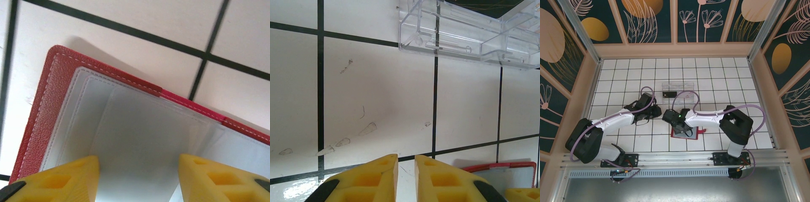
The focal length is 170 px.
<question>What's the distance to the holder @ 500,168 from the camera position? Use a full sentence.</question>
<answer>From where the picture was taken, the holder @ 500,168 is about 20.8 centimeters away.</answer>
<question>In the hand cam, gripper up or down to aim squarely at the holder @ 500,168? Use a full sentence.</question>
<answer>Seen from the hand camera, aiming at the holder @ 500,168 calls for a shift down.</answer>
<question>Does the holder @ 500,168 lie on the left-hand or right-hand side of the gripper? Use a full sentence.</question>
<answer>To grasp the holder @ 500,168, the jaws have to slide right.</answer>
